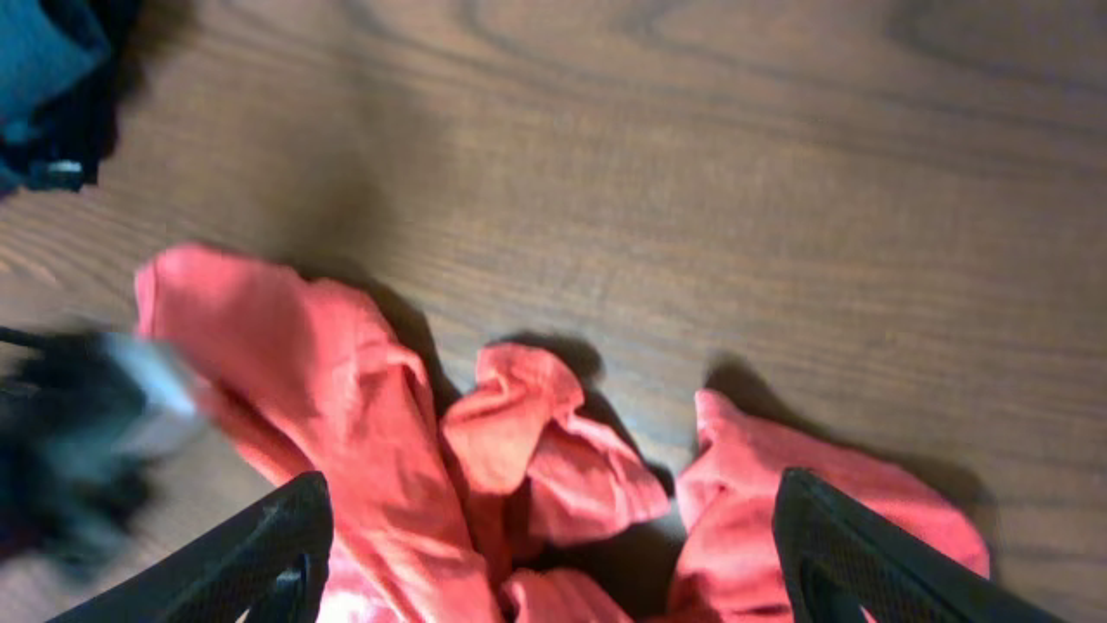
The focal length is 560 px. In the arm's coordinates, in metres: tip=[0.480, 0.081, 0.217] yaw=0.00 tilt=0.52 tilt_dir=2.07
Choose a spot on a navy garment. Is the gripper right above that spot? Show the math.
Navy garment: pixel (63, 35)
Going straight down, the gripper lands at: (658, 381)
Error right in the image ≈ -0.340 m
Error up in the image ≈ 0.201 m
Image right, in the arm's axes = (cos(yaw), sin(yaw)) = (cos(0.00), sin(0.00)) = (1.000, 0.000)
Image up, in the arm's axes = (-sin(yaw), cos(yaw)) = (0.000, 1.000)
Move = error right × image right + error up × image up = -0.340 × (1.000, 0.000) + 0.201 × (0.000, 1.000) = (-0.340, 0.201) m
Goal = tip + move = (0.480, 0.081) + (-0.340, 0.201) = (0.140, 0.282) m
Length of the move = √((-0.340)² + 0.201²) = 0.395 m
Lined up (within 0.02 m)? 0.395 ≥ 0.02, so no
